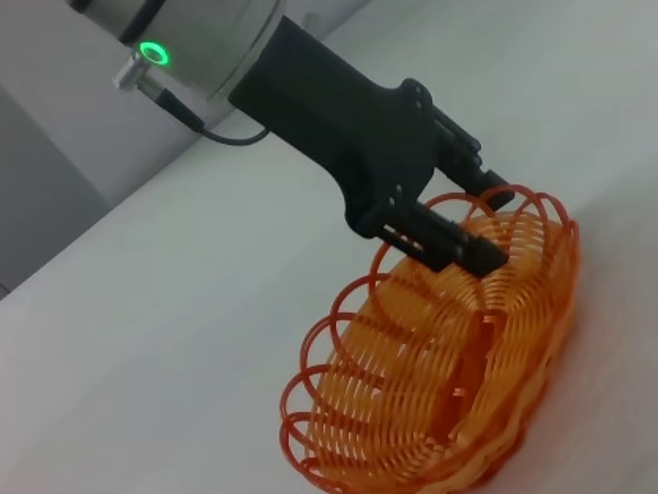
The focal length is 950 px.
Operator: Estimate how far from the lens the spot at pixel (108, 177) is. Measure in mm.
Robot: 993 millimetres
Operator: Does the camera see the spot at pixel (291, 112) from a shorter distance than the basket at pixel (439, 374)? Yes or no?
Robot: Yes
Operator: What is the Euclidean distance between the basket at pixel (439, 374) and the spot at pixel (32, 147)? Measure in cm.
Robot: 96.9 centimetres
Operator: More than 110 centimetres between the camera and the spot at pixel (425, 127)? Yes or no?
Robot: No
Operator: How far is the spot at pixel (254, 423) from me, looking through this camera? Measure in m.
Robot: 0.611 metres
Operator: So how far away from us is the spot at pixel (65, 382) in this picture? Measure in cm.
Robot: 79.2 centimetres
